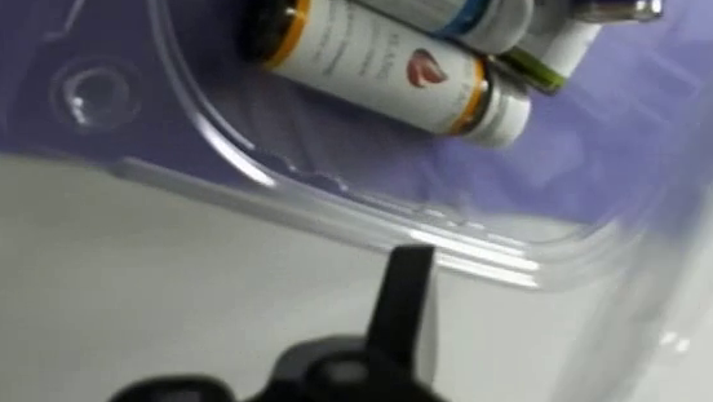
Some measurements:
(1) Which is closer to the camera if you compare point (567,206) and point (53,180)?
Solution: point (53,180)
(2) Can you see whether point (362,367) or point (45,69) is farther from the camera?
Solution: point (45,69)
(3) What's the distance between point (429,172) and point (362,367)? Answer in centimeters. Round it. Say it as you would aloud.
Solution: sixteen centimetres
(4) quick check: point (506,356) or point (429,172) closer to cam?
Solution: point (429,172)
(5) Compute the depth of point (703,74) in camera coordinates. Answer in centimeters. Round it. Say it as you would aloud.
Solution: thirty centimetres
